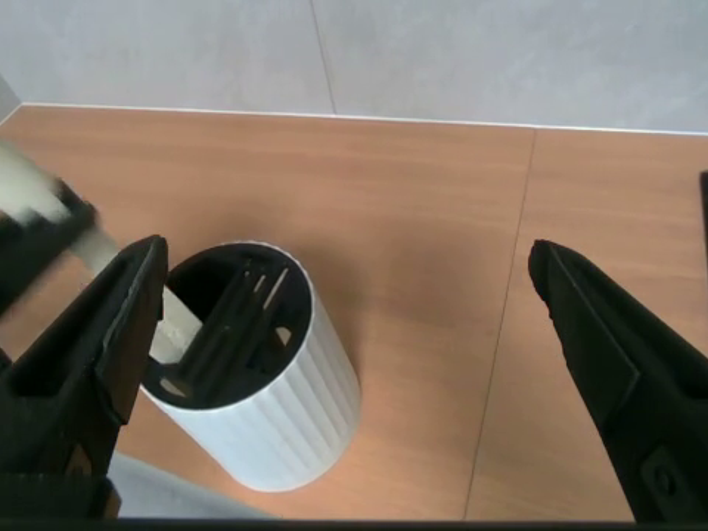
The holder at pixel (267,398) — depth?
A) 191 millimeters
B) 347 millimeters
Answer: B) 347 millimeters
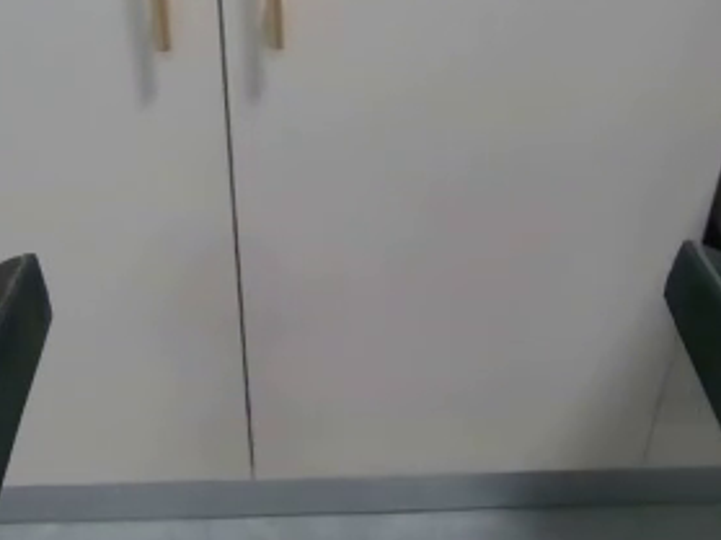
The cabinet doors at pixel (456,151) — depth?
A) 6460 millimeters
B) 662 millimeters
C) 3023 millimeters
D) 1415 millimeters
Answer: B) 662 millimeters
